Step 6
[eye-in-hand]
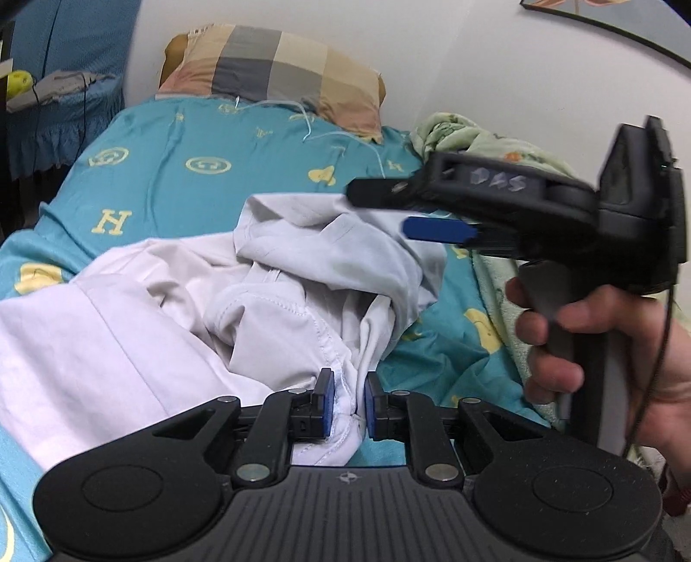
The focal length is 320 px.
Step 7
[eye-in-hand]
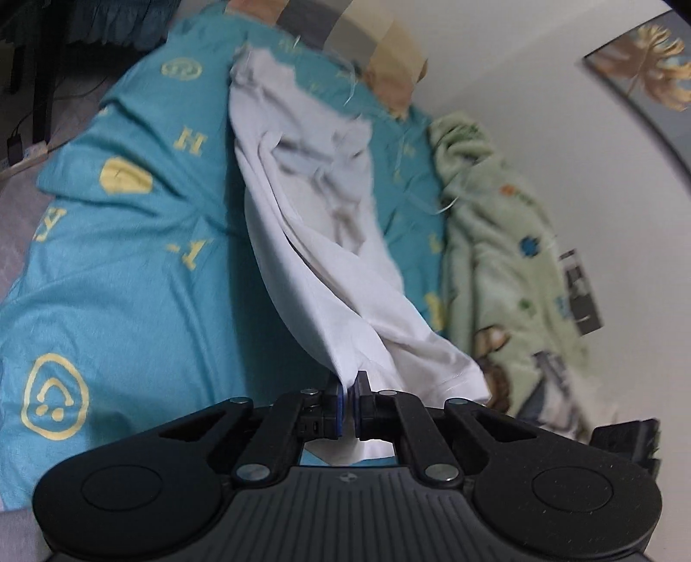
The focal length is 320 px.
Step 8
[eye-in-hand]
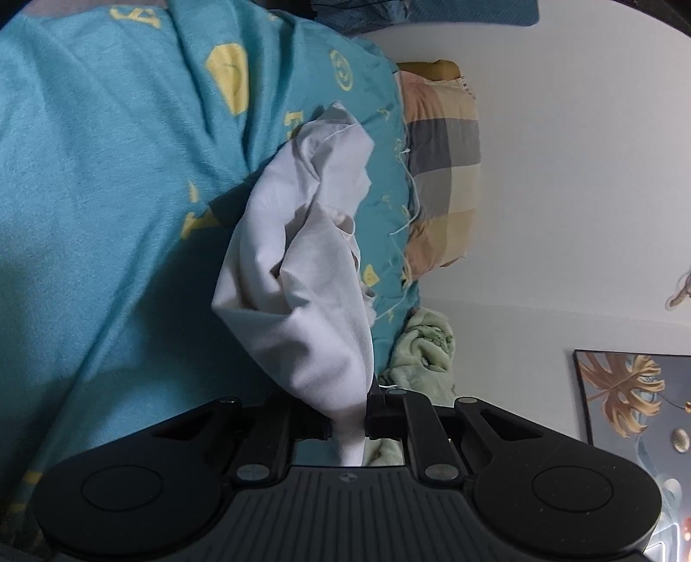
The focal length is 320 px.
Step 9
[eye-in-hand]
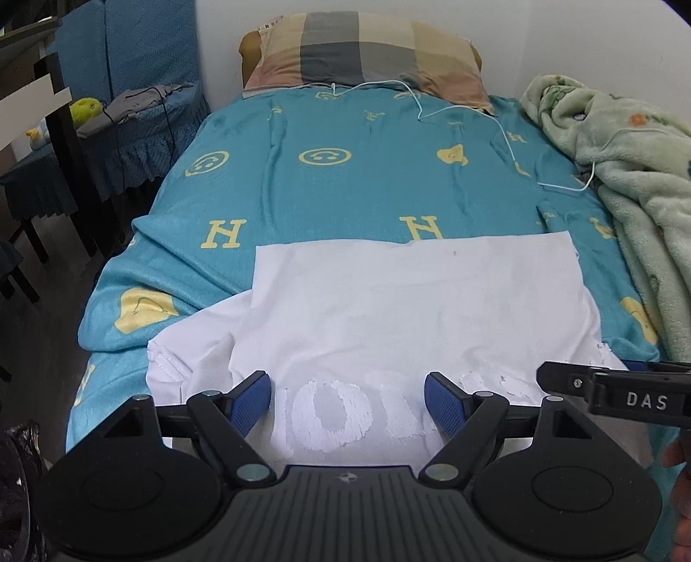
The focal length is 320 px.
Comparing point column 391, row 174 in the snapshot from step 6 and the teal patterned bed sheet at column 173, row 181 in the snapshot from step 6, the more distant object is point column 391, row 174 in the snapshot from step 6.
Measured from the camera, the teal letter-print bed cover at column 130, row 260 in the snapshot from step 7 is 250 mm away.
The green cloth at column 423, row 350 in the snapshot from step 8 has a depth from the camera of 988 mm.
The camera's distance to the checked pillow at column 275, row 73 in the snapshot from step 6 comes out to 786 mm.
